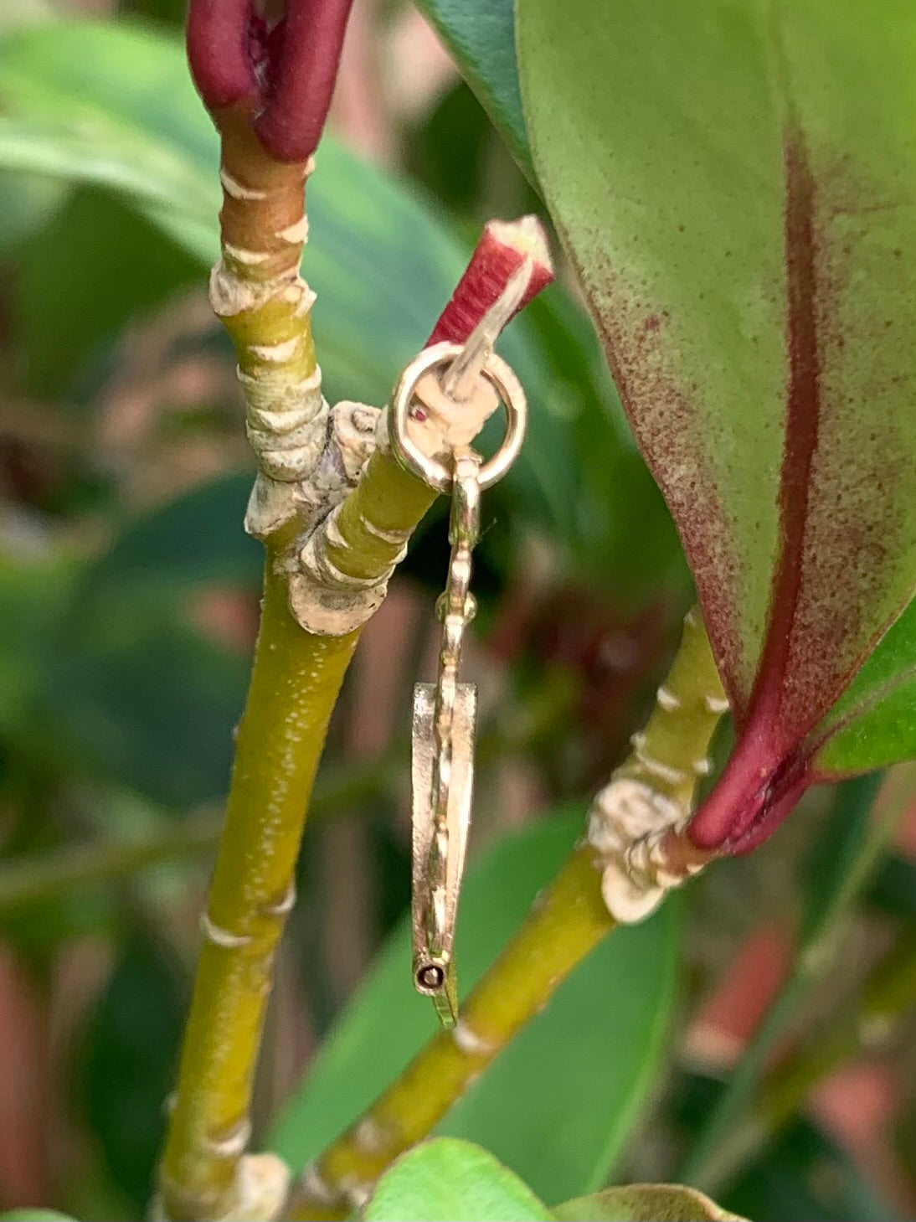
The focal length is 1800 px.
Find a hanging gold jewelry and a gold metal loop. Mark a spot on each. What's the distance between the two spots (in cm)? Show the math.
Hanging gold jewelry: at (449, 692), depth ≈ 10.0 cm
Gold metal loop: at (406, 402), depth ≈ 9.0 cm
Difference across the image ≈ 1.5 cm
Depth difference = 10.0 - 9.0 = 1.0 cm
Straight-line distance = √(difference across the image² + depth difference²) = √(1.5² + 1.0²) = 1.8 cm
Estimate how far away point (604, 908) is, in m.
0.112
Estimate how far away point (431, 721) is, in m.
0.101
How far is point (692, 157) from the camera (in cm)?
9.4
